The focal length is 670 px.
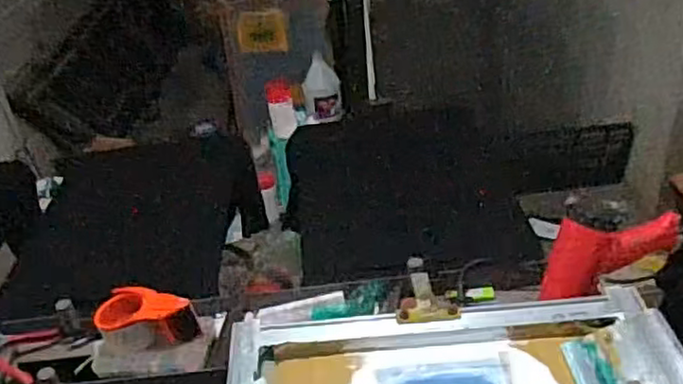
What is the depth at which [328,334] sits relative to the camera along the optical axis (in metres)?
0.88

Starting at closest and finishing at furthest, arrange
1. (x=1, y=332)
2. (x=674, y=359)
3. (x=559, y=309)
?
(x=674, y=359), (x=559, y=309), (x=1, y=332)

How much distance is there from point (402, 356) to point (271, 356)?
0.17 metres

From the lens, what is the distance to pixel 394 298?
1027mm

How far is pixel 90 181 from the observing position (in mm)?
1228

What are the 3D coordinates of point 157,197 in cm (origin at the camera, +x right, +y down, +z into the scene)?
(-36.7, 1.4, 130.7)

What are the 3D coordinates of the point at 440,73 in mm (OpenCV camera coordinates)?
(398, -475, 2848)

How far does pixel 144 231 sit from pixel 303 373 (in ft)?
1.87

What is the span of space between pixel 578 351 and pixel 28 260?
36.18 inches

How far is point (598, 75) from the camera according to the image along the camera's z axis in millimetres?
2646

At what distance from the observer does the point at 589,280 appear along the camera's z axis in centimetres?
92.8

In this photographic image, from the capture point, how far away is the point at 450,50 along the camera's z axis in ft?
9.47

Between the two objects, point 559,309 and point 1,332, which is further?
point 1,332

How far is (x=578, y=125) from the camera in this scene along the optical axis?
2710mm

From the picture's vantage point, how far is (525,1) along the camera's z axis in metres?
2.79

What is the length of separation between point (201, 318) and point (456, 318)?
0.37m

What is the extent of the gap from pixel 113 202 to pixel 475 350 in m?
0.74

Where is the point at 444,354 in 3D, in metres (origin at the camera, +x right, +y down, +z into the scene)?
(0.130, 0.212, 0.855)

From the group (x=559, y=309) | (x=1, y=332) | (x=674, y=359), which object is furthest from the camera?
(x=1, y=332)

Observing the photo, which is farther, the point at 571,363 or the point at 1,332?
the point at 1,332

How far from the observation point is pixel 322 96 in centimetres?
265.4

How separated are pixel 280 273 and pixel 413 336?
834 millimetres
